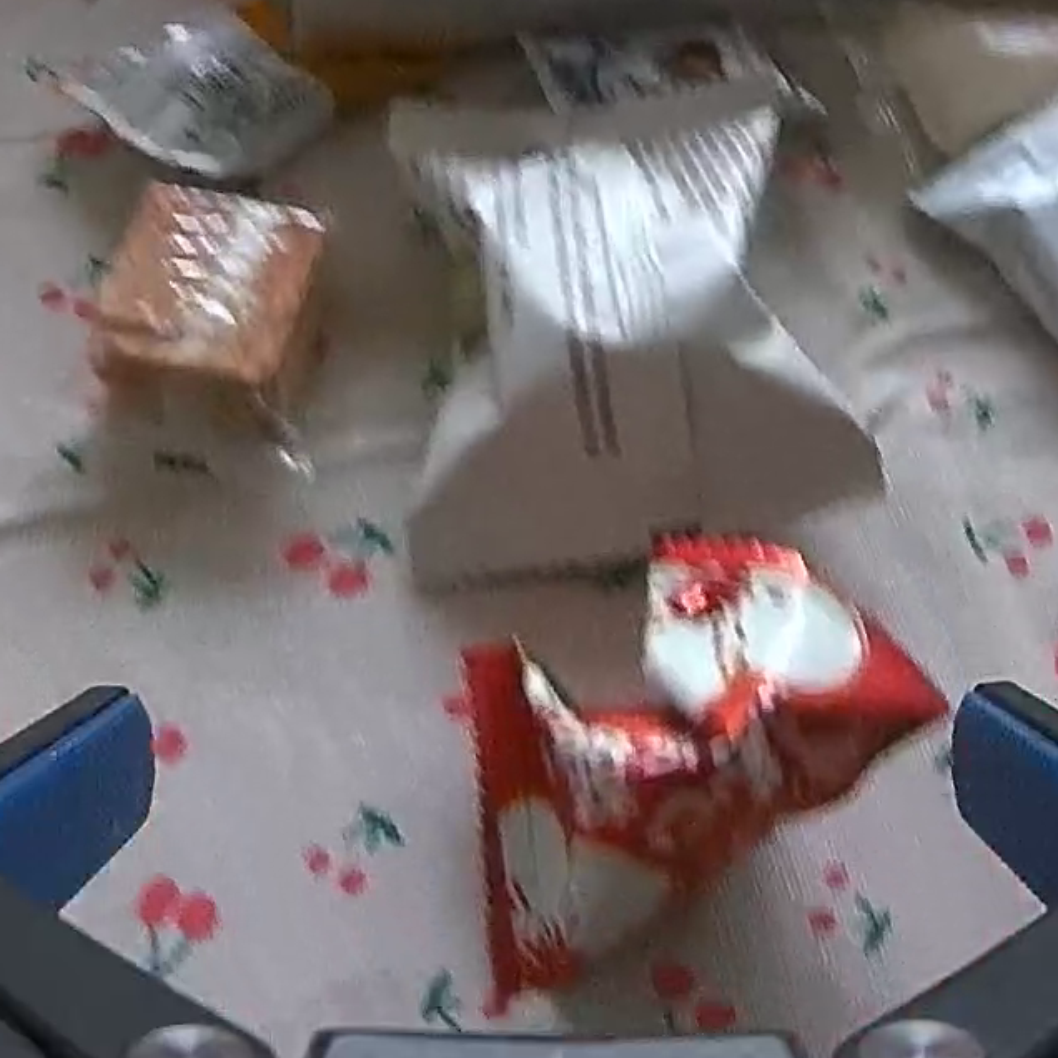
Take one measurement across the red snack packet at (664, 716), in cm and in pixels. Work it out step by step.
Physical size ~ 6.2 cm
Edges: (482, 841), (840, 597)
Size in the image = sqrt((840 - 482)**2 + (841 - 597)**2) = 433 px
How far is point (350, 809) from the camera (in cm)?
17.7
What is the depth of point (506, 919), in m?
0.168
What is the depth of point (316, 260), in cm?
21.1
